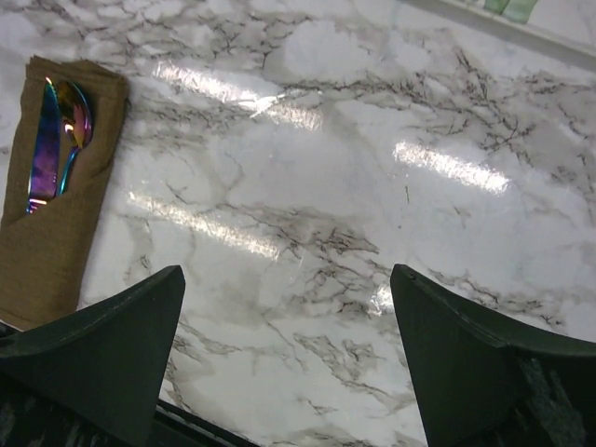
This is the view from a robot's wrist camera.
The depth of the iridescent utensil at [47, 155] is 30.1 cm.
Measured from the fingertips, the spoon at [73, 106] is 25.0 cm away.
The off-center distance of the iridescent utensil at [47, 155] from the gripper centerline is 20.4 cm to the left.
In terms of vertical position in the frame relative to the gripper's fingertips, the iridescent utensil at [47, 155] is further up.
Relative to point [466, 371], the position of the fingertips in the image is higher.
